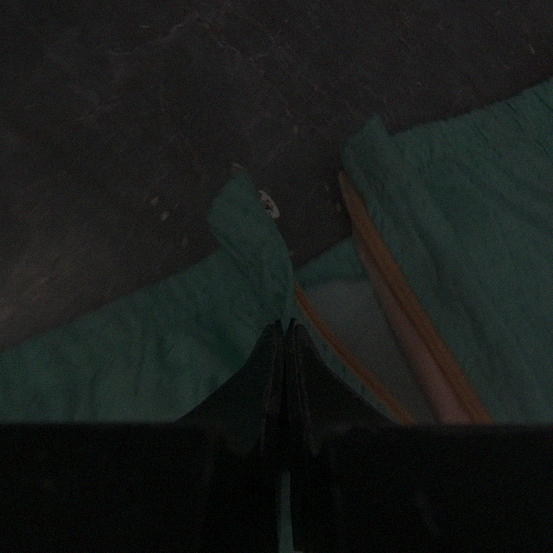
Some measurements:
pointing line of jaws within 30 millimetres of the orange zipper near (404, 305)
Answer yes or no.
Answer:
no
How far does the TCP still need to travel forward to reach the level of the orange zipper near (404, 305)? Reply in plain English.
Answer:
Still 38 millimetres.
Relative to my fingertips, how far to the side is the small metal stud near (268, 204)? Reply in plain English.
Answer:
Just about 9 millimetres to the left.
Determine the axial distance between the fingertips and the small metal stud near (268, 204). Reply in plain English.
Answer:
82 millimetres.
